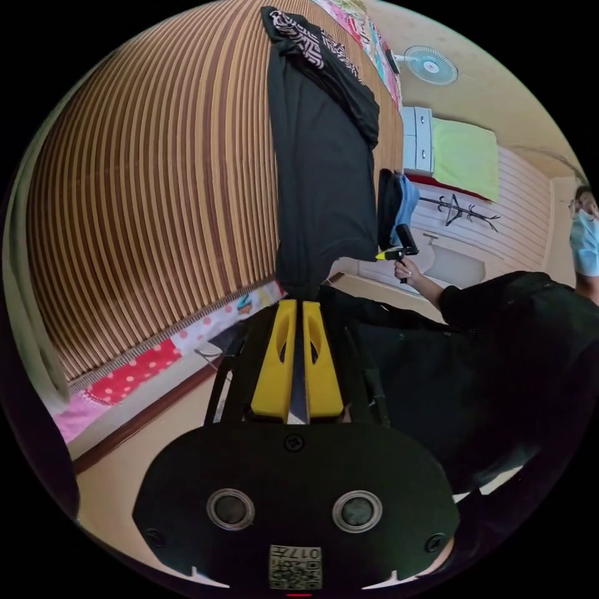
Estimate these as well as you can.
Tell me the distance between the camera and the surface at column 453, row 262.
1.90 metres
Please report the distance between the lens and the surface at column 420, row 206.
1.87 metres
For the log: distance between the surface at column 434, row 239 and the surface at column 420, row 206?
0.50 metres
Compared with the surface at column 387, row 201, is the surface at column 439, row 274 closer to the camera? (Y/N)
N
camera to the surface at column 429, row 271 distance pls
2.18 metres
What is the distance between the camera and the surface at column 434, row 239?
1.94 metres
